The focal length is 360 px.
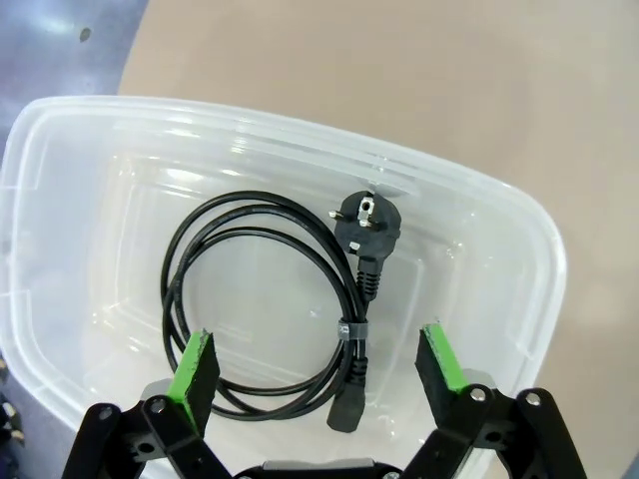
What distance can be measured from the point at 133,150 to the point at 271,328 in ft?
0.602

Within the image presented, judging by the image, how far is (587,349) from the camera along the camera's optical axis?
0.229 m

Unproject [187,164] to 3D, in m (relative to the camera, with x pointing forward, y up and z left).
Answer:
(0.263, 0.063, 0.102)

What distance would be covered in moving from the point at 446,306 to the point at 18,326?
12.85 inches

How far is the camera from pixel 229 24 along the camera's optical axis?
258 mm

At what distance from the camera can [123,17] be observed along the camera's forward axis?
1243 millimetres

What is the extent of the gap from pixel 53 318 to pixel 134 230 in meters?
0.106

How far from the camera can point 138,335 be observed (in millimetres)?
286

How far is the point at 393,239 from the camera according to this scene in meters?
0.205

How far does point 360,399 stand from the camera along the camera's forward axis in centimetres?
23.1

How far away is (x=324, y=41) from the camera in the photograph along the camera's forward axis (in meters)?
0.246

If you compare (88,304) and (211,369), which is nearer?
(211,369)

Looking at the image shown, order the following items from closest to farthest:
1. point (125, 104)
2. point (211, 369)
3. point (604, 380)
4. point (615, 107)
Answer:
point (211, 369), point (125, 104), point (615, 107), point (604, 380)

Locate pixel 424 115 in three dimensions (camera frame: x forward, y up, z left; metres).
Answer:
(0.239, 0.092, -0.075)

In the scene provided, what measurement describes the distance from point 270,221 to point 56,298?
19.3 centimetres

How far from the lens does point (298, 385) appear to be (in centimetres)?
24.9

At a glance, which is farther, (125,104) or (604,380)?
(604,380)

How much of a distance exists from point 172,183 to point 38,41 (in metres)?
2.156

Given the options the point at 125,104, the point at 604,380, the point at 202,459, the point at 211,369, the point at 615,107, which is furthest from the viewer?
the point at 604,380

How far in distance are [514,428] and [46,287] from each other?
1.023ft

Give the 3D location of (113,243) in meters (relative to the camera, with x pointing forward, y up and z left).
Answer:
(0.279, 0.001, 0.178)

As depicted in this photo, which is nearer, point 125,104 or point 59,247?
point 125,104

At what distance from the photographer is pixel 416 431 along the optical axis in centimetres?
26.1
